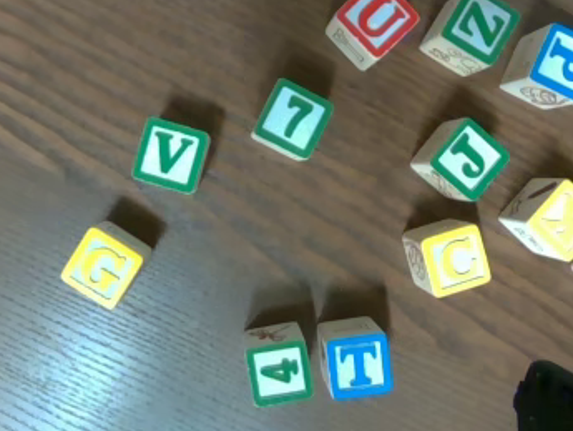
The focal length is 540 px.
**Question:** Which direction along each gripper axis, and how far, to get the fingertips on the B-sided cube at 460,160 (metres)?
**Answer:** right 0.103, down 0.024, forward 0.172

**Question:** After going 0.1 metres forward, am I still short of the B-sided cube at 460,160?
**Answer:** Yep

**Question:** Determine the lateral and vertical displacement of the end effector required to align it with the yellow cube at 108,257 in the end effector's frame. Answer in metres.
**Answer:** left 0.066, down 0.065

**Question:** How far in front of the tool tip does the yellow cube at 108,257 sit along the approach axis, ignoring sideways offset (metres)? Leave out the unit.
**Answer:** 0.149

